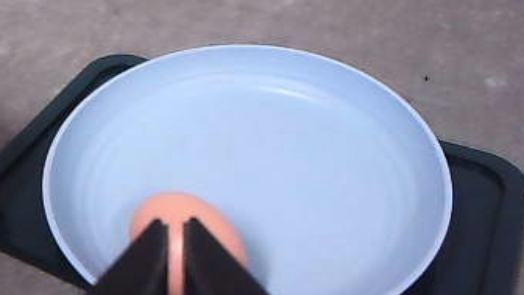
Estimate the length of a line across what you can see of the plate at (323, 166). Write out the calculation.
Actual span ≈ 19.8 cm
Edges: (56, 135), (447, 223)
Span in the image = sqrt((447 - 56)^2 + (223 - 135)^2) = 401 px
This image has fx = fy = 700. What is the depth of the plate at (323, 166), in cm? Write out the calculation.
Depth = focal length * actual span / span in the image = 700 * 19.8 / 401 = 34.6 cm
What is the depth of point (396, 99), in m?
0.38
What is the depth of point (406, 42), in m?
0.49
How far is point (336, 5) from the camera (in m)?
0.53
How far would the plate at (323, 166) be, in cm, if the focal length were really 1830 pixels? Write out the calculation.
Depth = focal length * actual span / span in the image = 1830 * 19.8 / 401 = 90.4 cm
